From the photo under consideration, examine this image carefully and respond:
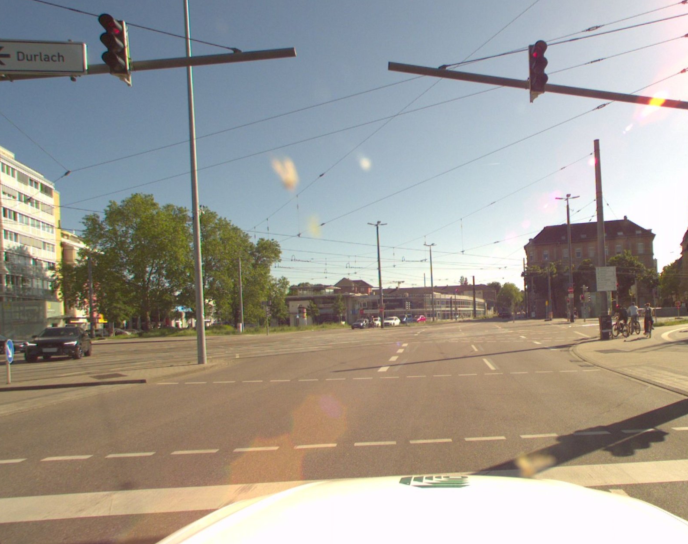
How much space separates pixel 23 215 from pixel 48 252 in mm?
6792

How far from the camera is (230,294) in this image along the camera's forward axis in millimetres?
73694

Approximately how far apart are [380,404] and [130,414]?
416 cm

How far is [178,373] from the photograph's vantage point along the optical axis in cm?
1271

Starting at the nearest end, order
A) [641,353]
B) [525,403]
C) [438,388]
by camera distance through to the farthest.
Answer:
1. [525,403]
2. [438,388]
3. [641,353]

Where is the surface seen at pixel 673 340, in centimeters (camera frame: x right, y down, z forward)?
(1371, 272, 1498)

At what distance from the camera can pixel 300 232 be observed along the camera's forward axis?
21.3 m

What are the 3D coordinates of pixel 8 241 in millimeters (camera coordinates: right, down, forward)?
(-40079, -3226, 62105)

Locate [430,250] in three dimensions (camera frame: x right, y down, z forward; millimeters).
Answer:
(16289, -3952, 75889)

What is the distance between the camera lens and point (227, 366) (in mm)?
15194

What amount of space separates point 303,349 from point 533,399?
15420 mm

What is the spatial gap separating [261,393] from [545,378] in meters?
6.47

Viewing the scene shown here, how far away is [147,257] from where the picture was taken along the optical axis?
64.6m

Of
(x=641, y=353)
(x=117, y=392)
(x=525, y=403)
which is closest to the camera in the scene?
(x=525, y=403)

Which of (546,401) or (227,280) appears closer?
(546,401)

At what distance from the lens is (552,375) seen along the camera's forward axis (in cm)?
953

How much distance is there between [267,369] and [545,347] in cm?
1161

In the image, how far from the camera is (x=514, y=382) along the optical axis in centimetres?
882

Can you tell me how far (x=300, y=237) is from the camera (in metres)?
21.5

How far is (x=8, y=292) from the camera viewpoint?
61.0m

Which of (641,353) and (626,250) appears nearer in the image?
(641,353)

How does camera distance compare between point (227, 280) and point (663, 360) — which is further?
point (227, 280)

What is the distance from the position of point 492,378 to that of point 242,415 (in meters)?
5.78
